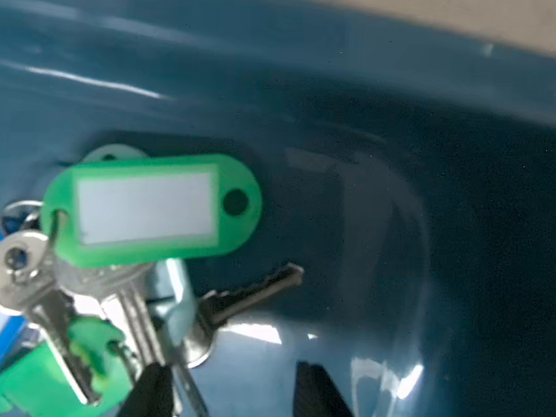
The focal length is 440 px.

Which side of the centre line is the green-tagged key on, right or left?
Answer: left
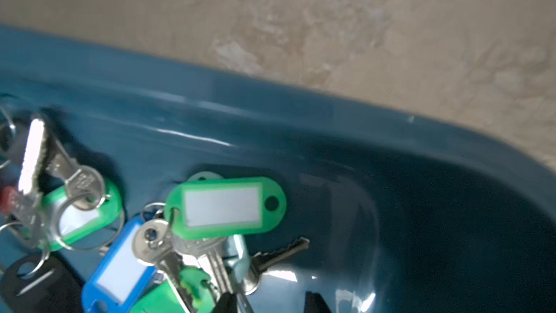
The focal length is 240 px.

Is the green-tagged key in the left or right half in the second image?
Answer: left
